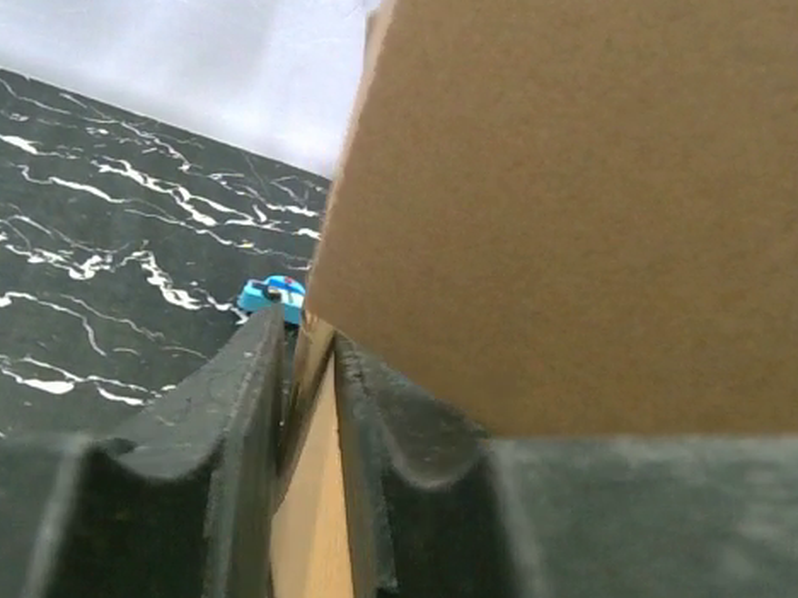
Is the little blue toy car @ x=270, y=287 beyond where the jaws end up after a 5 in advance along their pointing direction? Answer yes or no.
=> Yes
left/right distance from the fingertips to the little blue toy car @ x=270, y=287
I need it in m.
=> 0.034 m to the left
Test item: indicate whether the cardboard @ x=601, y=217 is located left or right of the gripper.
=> Right
